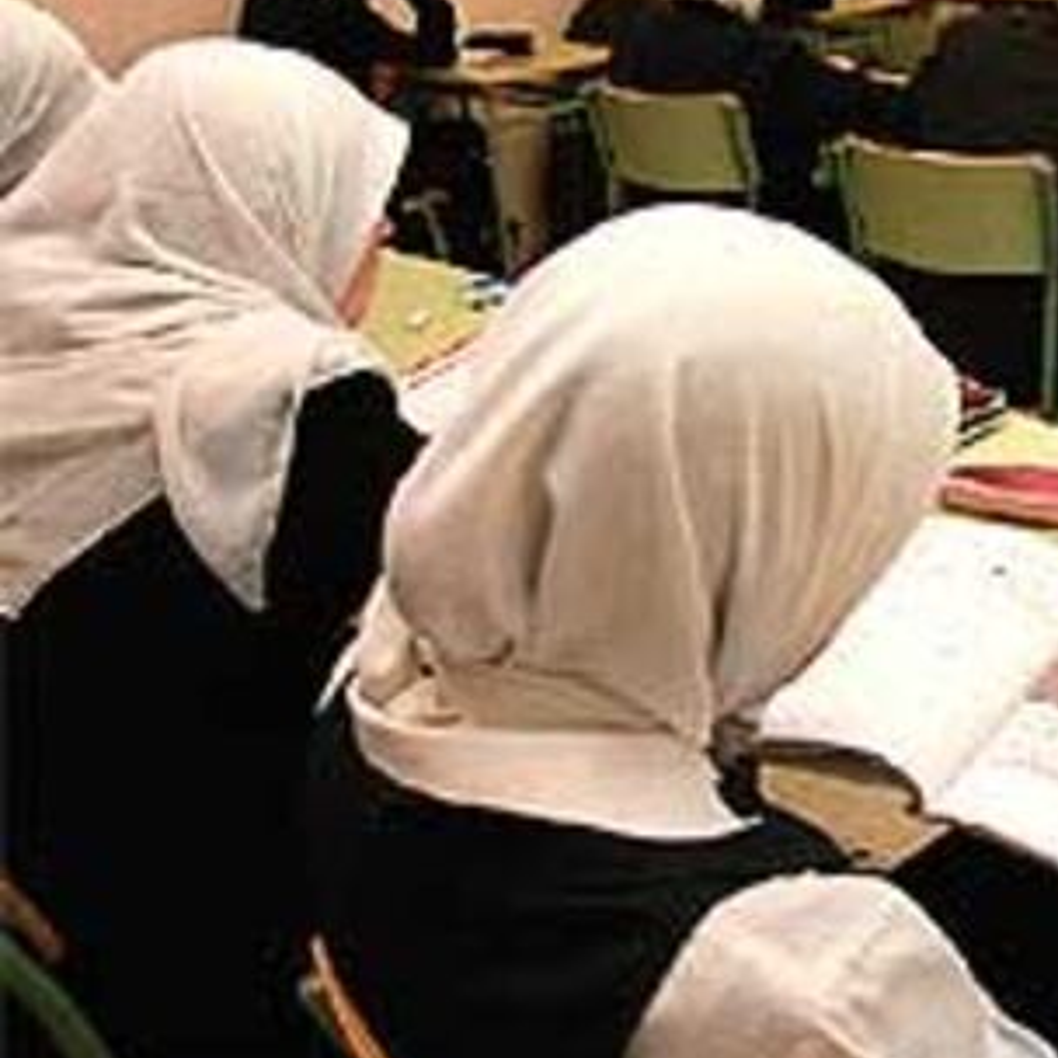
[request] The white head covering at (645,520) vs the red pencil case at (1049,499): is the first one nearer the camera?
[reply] Yes
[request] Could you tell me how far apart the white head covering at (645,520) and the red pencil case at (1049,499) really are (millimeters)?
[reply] They're about 782 mm apart.
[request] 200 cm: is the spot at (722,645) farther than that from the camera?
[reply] No
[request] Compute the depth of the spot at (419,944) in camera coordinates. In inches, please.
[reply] It's roughly 55 in from the lens.
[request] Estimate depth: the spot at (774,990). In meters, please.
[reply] About 1.30 m from the camera.
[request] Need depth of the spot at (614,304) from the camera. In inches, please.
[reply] 54 in or so.
